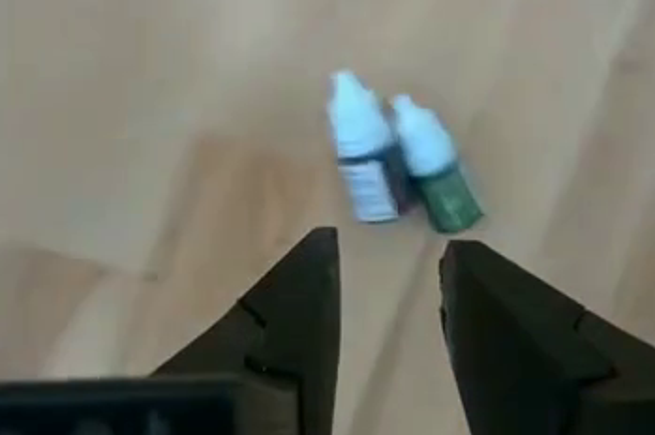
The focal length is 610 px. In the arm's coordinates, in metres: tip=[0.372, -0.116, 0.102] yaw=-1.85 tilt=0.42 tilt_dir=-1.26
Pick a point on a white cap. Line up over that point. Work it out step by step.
White cap: at (426, 143)
Going straight down, the gripper lands at: (278, 181)
Gap right in the picture: about 0.043 m
Gap up in the picture: about 0.012 m
Picture right, in the arm's axes = (cos(yaw), sin(yaw)) = (cos(-1.85), sin(-1.85)) = (-0.276, -0.961)
Picture up, in the arm's axes = (-sin(yaw), cos(yaw)) = (0.961, -0.276)
Move = gap right * picture right + gap up * picture up = 0.043 * (-0.276, -0.961) + 0.012 * (0.961, -0.276) = (0.000, -0.045) m
Target = tip + move = (0.372, -0.116) + (0.000, -0.045) = (0.372, -0.161) m
Length of the move = sqrt(0.000^2 + (-0.045)^2) = 0.045 m
Already lined up (within 0.02 m)? 0.045 >= 0.02, so no
